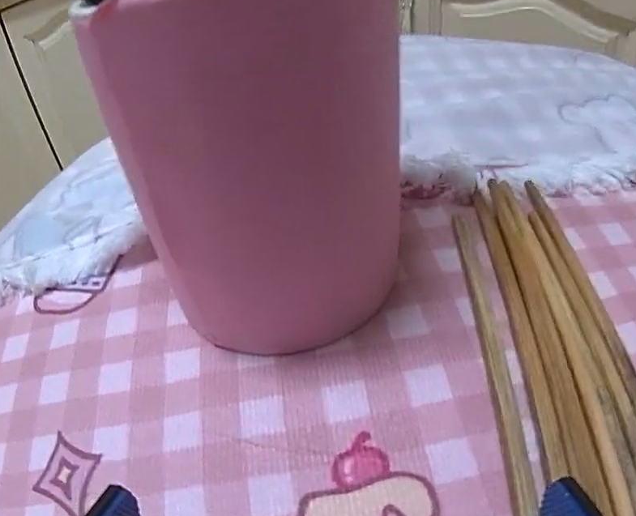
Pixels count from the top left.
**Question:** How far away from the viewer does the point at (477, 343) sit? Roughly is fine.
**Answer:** Close to 146 mm.

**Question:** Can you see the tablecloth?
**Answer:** Yes.

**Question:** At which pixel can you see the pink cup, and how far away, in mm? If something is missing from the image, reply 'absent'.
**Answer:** (253, 155), 105 mm

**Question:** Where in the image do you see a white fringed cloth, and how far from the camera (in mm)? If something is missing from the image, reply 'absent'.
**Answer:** (578, 130), 231 mm

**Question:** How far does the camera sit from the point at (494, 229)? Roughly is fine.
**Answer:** The depth is 179 mm.

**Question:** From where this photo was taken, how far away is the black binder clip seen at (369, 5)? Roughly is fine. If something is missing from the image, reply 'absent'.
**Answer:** absent

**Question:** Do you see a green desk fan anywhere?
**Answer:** No.

